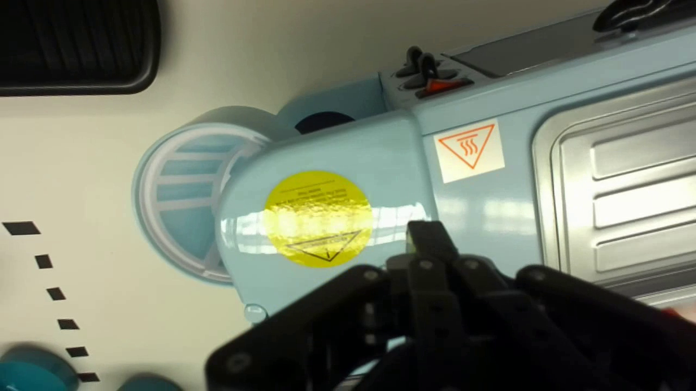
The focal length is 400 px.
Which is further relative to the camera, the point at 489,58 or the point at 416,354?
the point at 489,58

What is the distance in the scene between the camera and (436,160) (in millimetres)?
228

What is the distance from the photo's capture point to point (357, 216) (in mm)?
235

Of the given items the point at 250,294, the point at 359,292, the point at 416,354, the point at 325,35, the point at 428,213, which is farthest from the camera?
the point at 325,35

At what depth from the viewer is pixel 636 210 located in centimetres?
24.6

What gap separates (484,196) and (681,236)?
136 mm

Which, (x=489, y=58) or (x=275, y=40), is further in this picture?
(x=275, y=40)

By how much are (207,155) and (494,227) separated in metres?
0.189

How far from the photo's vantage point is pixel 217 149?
0.850 ft

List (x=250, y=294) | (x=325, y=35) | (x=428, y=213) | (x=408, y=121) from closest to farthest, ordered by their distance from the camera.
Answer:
1. (x=408, y=121)
2. (x=428, y=213)
3. (x=250, y=294)
4. (x=325, y=35)

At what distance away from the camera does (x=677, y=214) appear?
0.813ft

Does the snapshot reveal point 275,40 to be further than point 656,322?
Yes

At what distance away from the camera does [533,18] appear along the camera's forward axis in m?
0.378

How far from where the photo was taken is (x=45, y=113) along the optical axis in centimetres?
42.3

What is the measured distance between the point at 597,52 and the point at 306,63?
0.264 m

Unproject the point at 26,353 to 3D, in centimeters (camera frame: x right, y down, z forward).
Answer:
(-45.5, 22.3, 56.5)

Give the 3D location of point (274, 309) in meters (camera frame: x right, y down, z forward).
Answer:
(-0.048, 0.075, 0.263)

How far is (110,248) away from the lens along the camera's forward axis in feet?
1.633

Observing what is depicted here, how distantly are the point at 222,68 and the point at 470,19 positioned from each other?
9.74 inches

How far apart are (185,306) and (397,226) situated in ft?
1.345

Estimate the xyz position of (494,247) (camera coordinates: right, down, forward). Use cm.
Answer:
(9.3, 3.3, 25.4)

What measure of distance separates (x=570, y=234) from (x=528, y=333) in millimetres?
192

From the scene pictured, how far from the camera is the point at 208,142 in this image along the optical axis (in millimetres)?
249
